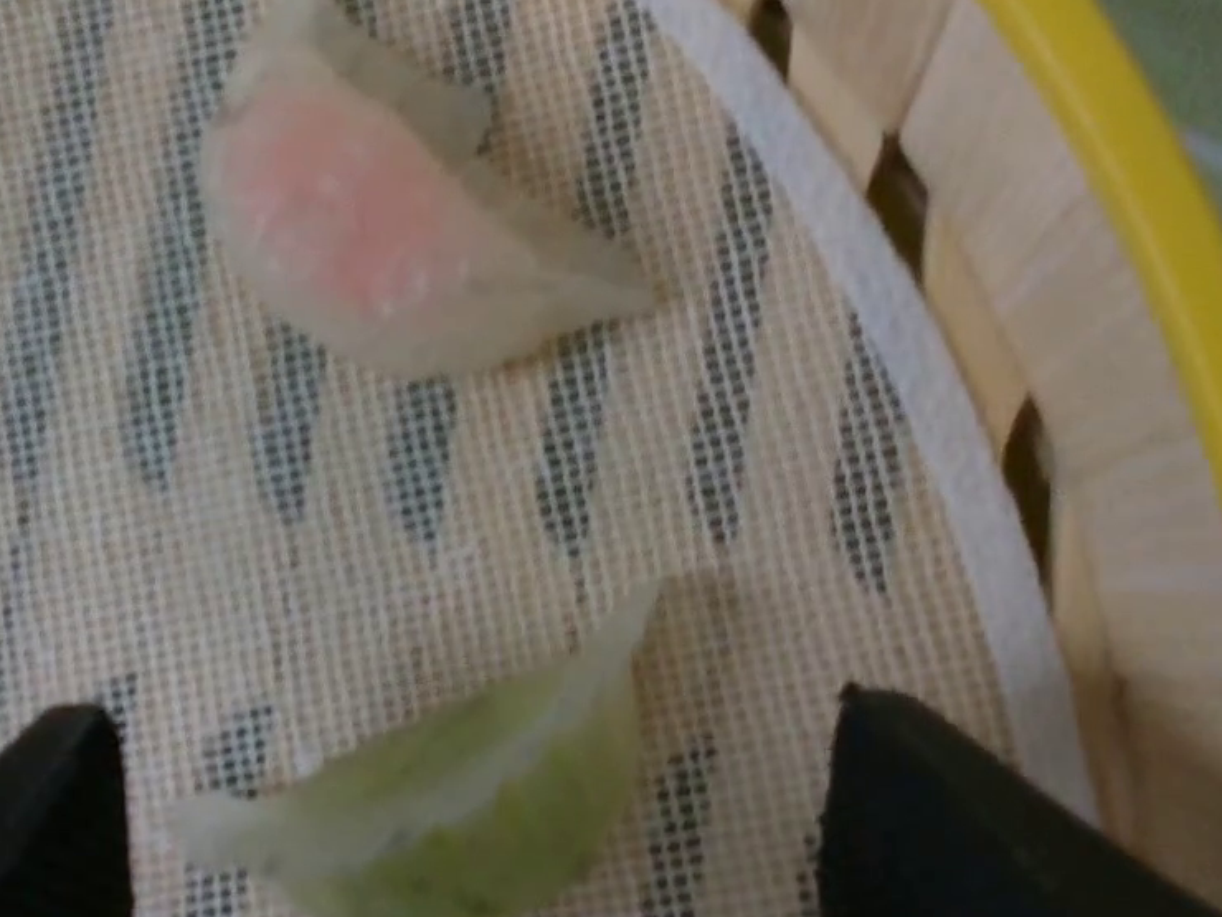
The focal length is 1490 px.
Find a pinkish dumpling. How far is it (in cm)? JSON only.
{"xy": [385, 242], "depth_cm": 13.7}
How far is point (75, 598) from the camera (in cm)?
14.0
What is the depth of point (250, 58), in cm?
14.4
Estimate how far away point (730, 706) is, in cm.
12.9
